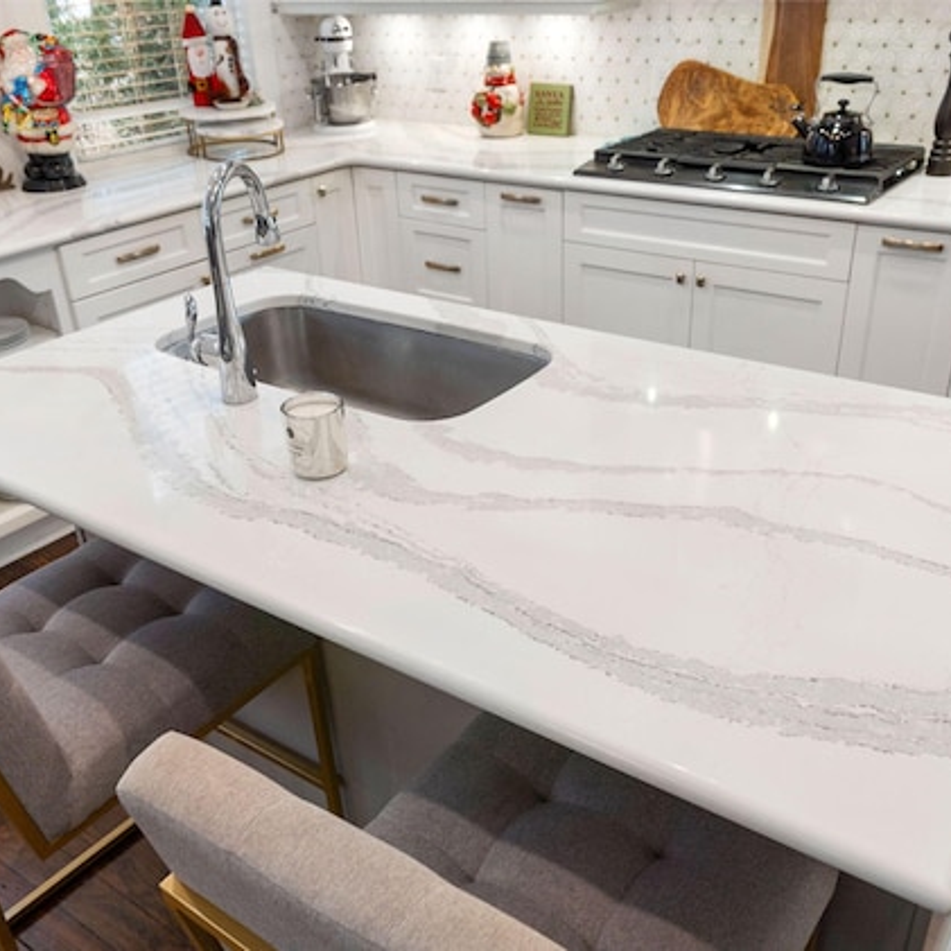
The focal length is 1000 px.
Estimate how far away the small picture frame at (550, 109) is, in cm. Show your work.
Edges: (551, 82), (551, 136)
Actual size ≈ 20.8 cm
Apparent size = 136 - 82 = 54 px
Depth = focal length * actual size / apparent size = 1000 * 20.8 / 54 = 385.2 cm
